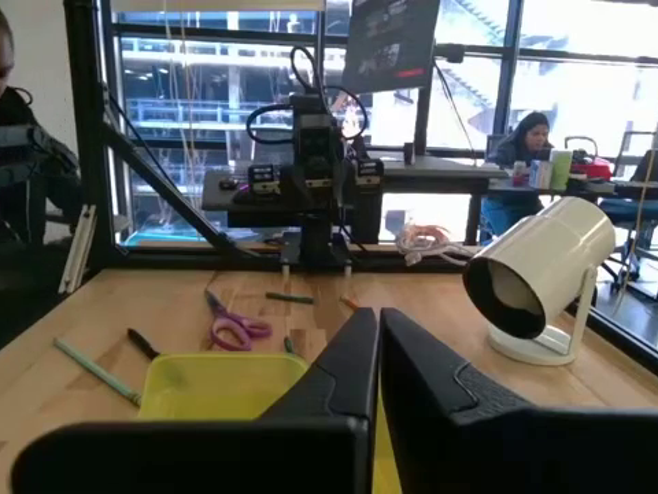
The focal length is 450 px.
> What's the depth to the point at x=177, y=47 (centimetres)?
about 316.1 cm
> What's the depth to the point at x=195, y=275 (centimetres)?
about 73.5 cm
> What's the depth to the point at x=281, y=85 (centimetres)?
about 323.8 cm
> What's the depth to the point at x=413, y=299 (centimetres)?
about 67.2 cm
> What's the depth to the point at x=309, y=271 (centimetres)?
about 77.8 cm
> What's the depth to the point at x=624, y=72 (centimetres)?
about 323.4 cm
